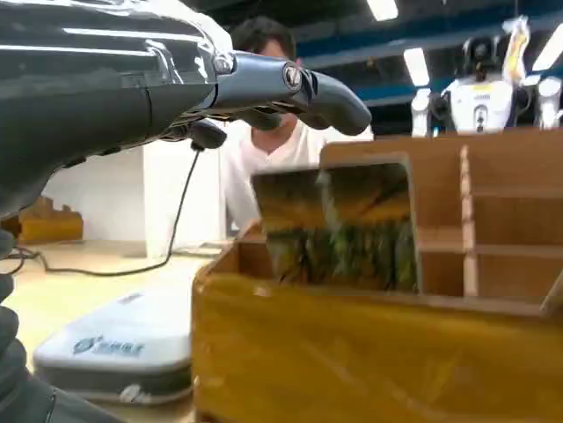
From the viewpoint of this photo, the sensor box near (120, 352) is 0.18 m away.
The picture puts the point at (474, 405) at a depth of 0.11 m.
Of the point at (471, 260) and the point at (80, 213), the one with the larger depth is the point at (80, 213).
